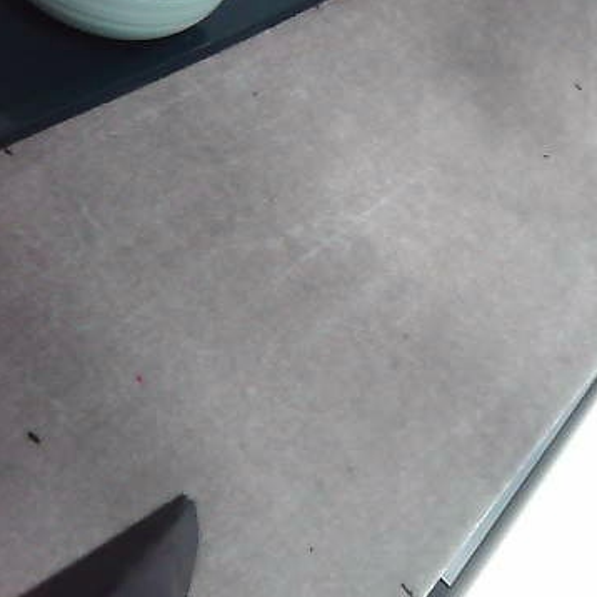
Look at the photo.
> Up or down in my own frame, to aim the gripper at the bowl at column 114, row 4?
up
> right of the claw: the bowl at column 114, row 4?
no
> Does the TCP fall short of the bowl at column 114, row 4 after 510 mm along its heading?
no
